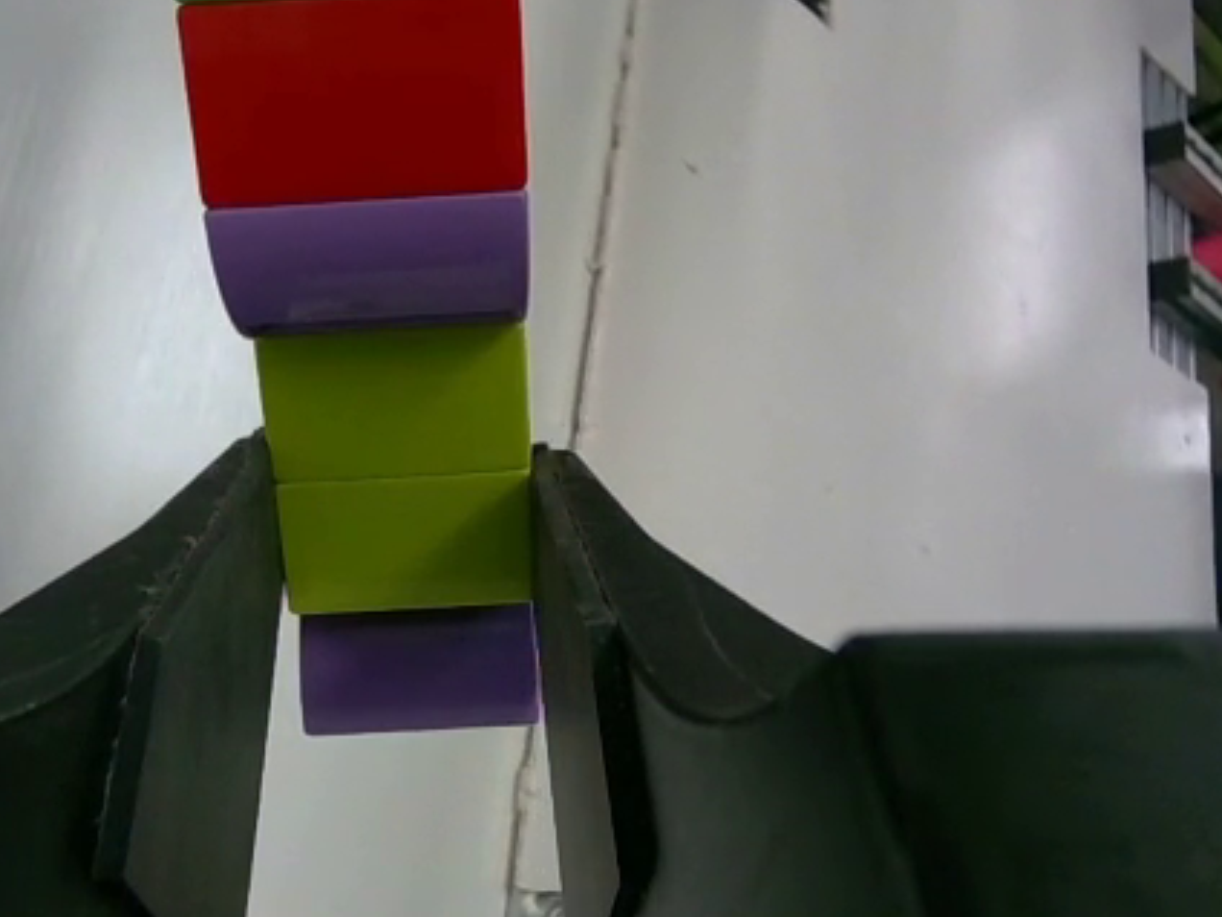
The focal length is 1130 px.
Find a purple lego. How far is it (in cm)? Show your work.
Location: (439, 260)
Opposite edges: (217, 273), (528, 256)
Size in pixels = √((528 − 217)² + (273 − 256)²) = 311 px
Actual size ≈ 3.1 cm
Distance = focal length × actual size ÷ size in pixels = 1130 × 3.1 ÷ 311 = 11.3 cm
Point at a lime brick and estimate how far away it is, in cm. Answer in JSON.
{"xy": [370, 543], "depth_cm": 13.7}
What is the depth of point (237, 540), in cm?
11.6
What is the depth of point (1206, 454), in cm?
78.8
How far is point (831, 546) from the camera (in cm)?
50.4
